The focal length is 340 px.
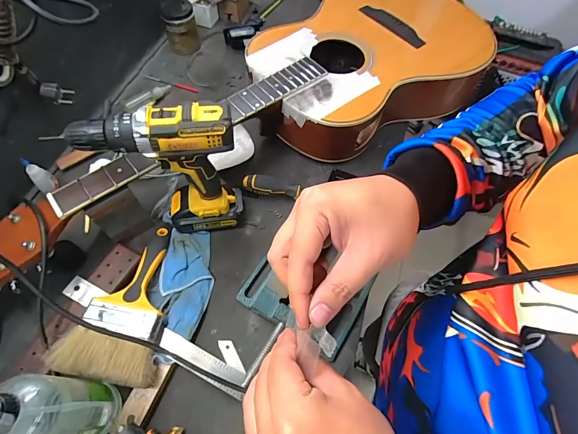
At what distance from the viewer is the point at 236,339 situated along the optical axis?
0.48 m

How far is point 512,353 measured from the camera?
0.22 m

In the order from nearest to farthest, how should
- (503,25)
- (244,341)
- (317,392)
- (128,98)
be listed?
(317,392) < (244,341) < (128,98) < (503,25)

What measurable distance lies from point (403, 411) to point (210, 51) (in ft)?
2.59

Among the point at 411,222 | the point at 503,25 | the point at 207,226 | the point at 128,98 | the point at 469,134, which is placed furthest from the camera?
the point at 503,25

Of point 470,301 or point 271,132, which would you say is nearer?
point 470,301

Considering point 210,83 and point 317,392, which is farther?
point 210,83

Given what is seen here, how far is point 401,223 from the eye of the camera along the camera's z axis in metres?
0.23

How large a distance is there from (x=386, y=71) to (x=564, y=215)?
0.47m

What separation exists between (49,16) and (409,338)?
42.9cm

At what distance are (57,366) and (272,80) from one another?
0.50 meters

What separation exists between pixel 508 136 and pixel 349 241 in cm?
18.9

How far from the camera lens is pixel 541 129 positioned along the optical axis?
30.2 centimetres

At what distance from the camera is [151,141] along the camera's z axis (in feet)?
1.32

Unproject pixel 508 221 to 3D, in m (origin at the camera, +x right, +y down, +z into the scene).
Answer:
(0.153, 0.003, 0.235)

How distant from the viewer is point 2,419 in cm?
24.6

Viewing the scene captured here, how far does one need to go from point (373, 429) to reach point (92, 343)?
0.37 metres

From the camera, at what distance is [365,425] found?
192 mm

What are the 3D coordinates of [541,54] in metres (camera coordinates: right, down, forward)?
(0.746, -0.479, 1.001)

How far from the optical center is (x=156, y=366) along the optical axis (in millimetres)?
437

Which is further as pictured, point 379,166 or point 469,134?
point 379,166

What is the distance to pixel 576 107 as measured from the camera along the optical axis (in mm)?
263

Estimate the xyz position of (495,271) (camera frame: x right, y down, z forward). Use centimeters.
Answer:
(15.7, 4.1, 25.8)
